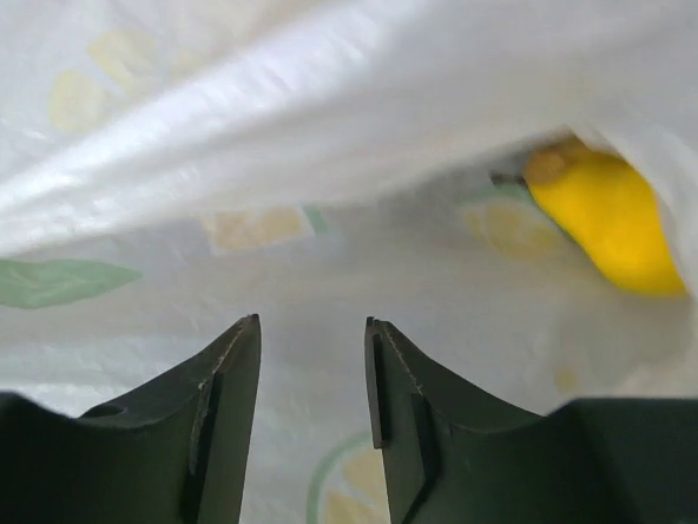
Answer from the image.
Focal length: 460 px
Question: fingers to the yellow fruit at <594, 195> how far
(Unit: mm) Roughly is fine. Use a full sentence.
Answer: The gap from the gripper tips to the yellow fruit at <594, 195> is around 171 mm.

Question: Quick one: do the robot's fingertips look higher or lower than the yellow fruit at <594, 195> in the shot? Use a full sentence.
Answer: The robot's fingertips are lower in the shot.

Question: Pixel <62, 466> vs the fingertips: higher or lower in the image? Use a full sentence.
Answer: Pixel <62, 466> is lower in the image.

